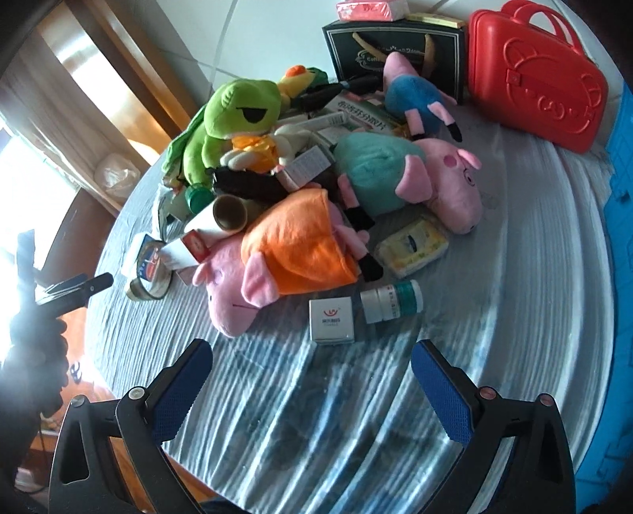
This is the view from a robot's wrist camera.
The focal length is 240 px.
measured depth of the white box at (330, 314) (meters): 0.202
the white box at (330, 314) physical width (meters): 0.037
